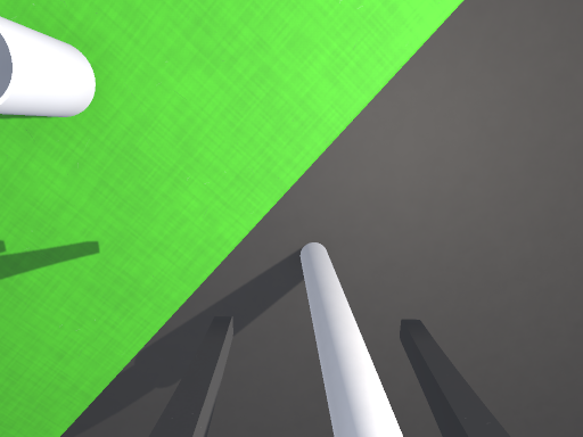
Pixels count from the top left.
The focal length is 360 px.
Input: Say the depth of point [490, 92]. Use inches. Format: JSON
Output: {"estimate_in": 43.0}
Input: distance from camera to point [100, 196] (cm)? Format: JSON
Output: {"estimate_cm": 35.3}
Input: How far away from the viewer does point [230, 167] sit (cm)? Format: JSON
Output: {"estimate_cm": 35.1}
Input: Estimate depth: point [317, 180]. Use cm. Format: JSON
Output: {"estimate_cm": 113.5}
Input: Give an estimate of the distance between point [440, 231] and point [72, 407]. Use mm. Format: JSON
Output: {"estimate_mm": 1094}
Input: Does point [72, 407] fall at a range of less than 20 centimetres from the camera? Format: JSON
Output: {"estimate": false}
